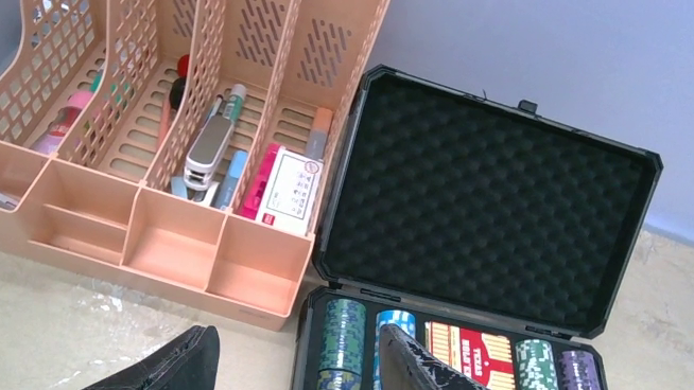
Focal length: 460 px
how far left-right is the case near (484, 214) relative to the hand Close to 18.0 cm right.
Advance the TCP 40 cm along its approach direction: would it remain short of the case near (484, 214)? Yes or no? no
